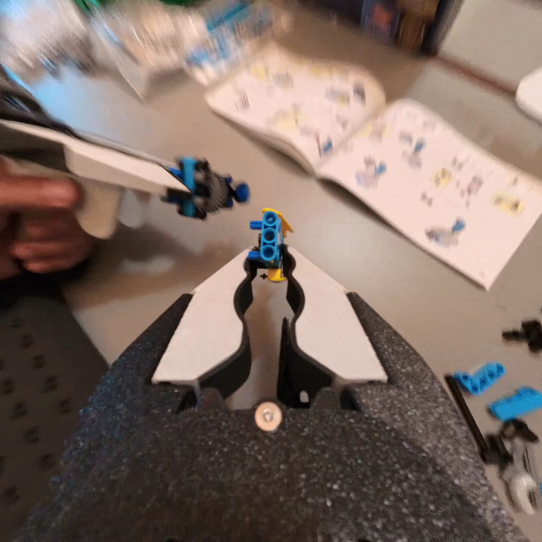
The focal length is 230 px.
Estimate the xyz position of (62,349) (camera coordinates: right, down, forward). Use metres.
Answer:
(-0.167, 0.063, 0.182)

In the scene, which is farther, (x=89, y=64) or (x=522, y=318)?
(x=89, y=64)

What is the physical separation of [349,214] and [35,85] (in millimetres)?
494

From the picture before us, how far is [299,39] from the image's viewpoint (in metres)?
0.32

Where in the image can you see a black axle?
[463,410]

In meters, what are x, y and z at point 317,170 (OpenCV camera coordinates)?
(0.049, -0.105, 0.239)

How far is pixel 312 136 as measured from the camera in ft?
0.77

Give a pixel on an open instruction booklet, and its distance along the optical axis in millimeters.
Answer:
[410,176], 223 millimeters

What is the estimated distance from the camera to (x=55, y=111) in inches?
12.38

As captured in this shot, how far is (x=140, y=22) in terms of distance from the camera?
0.920ft

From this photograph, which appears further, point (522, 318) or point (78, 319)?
point (78, 319)

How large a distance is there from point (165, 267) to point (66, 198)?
0.310 ft

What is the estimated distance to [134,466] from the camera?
44mm

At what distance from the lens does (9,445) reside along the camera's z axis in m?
0.15

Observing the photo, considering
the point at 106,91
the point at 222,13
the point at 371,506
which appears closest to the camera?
the point at 371,506

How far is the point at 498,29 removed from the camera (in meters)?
0.29

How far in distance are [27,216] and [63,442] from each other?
0.16 metres

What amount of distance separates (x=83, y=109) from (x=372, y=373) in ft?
1.48

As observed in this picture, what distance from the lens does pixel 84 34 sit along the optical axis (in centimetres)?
35.0
